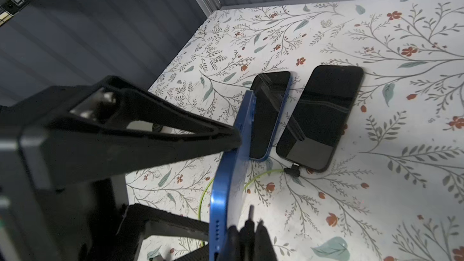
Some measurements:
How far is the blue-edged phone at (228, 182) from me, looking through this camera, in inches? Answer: 3.5 inches
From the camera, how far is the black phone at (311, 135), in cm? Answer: 27.2 centimeters
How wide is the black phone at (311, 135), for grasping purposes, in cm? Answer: 6.9 centimeters
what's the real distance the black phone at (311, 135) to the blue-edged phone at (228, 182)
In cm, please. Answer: 20.2 centimeters
